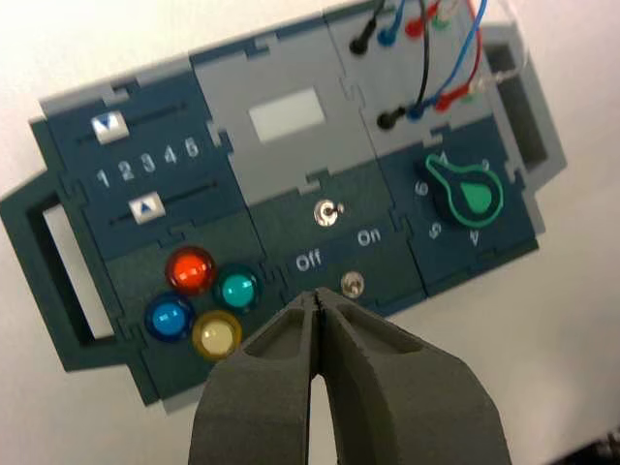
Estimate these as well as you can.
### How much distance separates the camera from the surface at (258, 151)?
Approximately 28.7 centimeters.

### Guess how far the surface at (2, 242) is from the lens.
Approximately 30.3 centimeters.

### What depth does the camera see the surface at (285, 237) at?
Approximately 28.9 centimeters.

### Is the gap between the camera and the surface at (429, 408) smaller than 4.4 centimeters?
No.

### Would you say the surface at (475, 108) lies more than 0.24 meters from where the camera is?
Yes.

